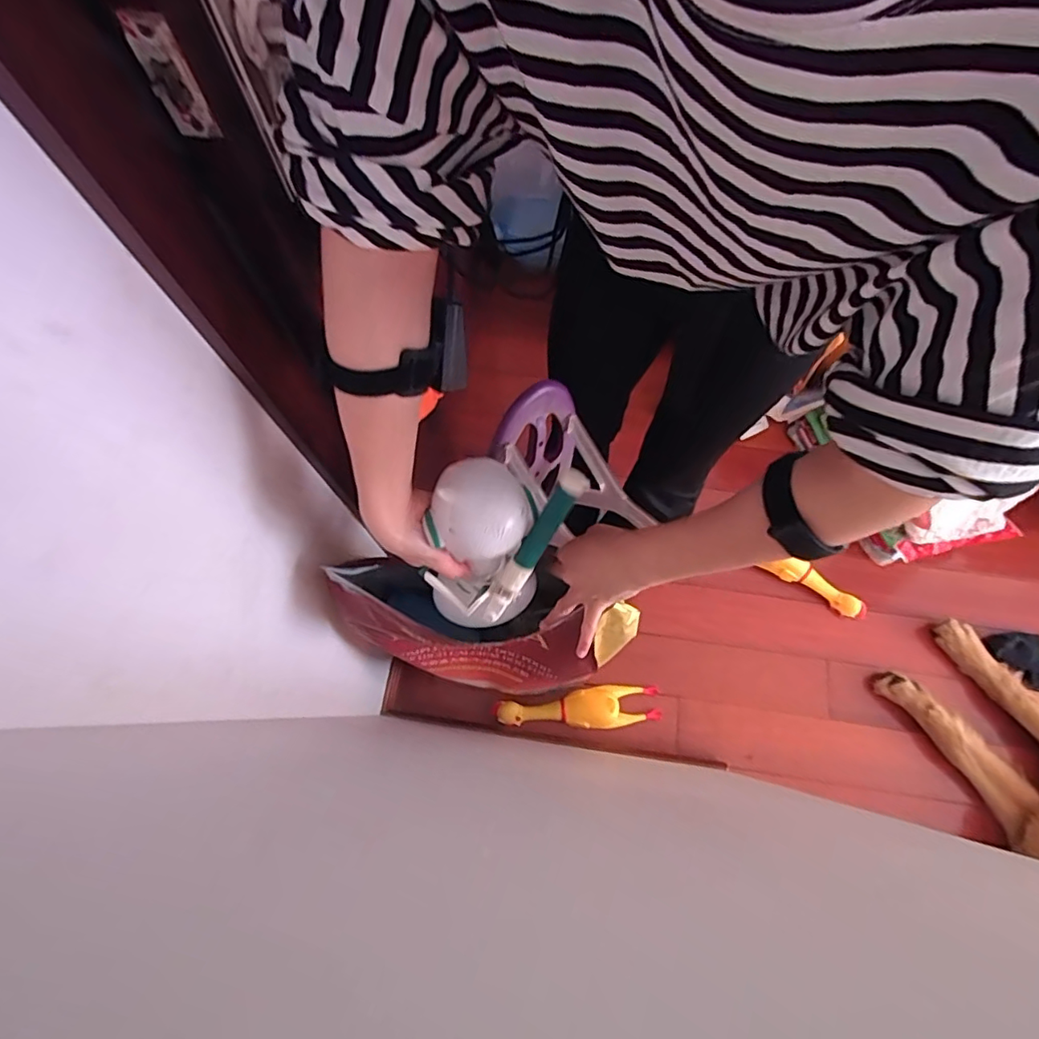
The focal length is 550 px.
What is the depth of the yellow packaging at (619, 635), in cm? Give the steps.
Opposite edges: (593, 655), (638, 610)
True span ≈ 7.8 cm
Apparent span = √((638 − 593)² + (655 − 610)²) = 64 px
Distance from the camera = focal length × true span / apparent span = 550 × 7.8 / 64 = 67.0 cm
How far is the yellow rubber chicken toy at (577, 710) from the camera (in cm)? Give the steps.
Opposite edges: (494, 710), (654, 694)
True span ≈ 32.2 cm
Apparent span = √((654 − 494)² + (710 − 694)²) = 161 px
Distance from the camera = focal length × true span / apparent span = 550 × 32.2 / 161 = 110.0 cm
